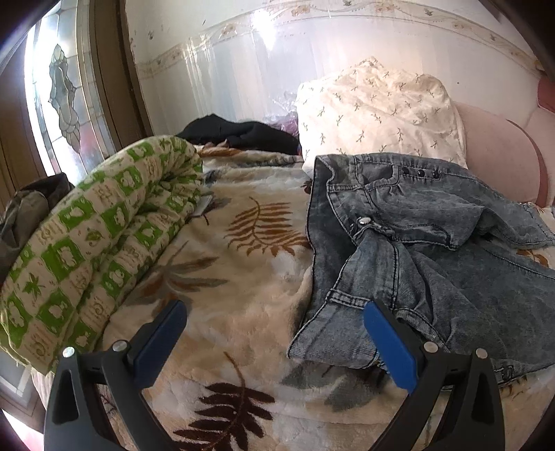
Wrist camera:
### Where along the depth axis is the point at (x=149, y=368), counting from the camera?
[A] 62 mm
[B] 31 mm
A

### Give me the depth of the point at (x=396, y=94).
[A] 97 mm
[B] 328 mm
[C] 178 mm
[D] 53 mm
B

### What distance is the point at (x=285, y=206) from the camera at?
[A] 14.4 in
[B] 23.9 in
A

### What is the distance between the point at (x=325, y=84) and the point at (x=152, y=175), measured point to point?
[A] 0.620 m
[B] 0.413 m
B

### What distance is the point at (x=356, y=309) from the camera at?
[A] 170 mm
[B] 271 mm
A

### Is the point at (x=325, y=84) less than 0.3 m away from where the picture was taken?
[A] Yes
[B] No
B

